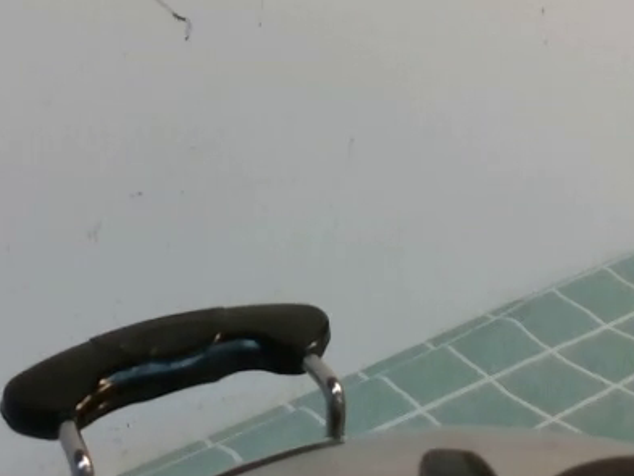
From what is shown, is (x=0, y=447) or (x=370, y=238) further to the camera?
(x=370, y=238)

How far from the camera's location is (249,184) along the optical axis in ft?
1.428

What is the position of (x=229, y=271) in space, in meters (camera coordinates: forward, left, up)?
(0.445, 0.040, -0.016)

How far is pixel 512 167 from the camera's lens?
1.810 ft

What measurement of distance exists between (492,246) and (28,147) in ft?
0.963

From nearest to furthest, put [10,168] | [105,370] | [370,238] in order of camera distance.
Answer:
[105,370] < [10,168] < [370,238]

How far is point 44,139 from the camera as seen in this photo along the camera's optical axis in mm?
367

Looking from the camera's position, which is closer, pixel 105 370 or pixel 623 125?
pixel 105 370

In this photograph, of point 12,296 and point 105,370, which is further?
point 12,296

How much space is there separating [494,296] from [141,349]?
0.392m

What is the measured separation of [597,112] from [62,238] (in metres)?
0.338

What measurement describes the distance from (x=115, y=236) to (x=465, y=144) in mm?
206

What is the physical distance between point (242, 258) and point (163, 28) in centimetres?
11.5

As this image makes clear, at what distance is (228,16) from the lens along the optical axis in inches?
15.72

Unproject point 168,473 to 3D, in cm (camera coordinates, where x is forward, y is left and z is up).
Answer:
(45.6, 7.0, -11.2)

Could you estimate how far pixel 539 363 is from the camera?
0.580m

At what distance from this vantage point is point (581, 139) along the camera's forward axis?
1.916 feet

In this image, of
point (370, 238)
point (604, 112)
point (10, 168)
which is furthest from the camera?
point (604, 112)

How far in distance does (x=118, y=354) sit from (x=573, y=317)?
45.9 cm

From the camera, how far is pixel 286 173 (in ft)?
1.467

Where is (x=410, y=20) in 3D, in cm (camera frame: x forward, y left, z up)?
(46.5, -4.3, 10.1)

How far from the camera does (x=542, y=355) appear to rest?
587 millimetres

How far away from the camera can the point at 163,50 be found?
38.6 cm
